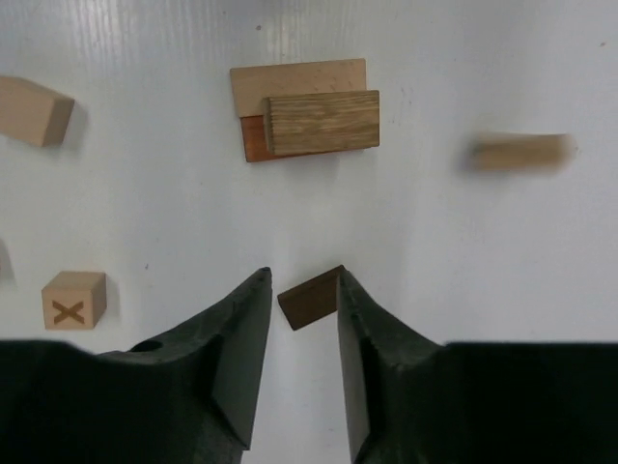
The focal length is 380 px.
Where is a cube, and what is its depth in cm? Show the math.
Position in the image: (75, 295)
Edge pixels: (73, 272), (73, 329)
Span in pixels = 329 - 272 = 57 px
Actual span ≈ 3.9 cm
Depth = focal length × actual span / span in pixels = 380 × 3.9 / 57 = 26.0 cm
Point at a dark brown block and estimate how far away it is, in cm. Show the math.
Position in the image: (310, 302)
Edge pixels: (309, 281), (326, 315)
Span in pixels = √((326 - 309)² + (315 - 281)²) = 38 px
Actual span ≈ 3.2 cm
Depth = focal length × actual span / span in pixels = 380 × 3.2 / 38 = 32.0 cm
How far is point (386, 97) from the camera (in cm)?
27.6
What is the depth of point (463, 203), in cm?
31.7
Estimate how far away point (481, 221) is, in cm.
32.6
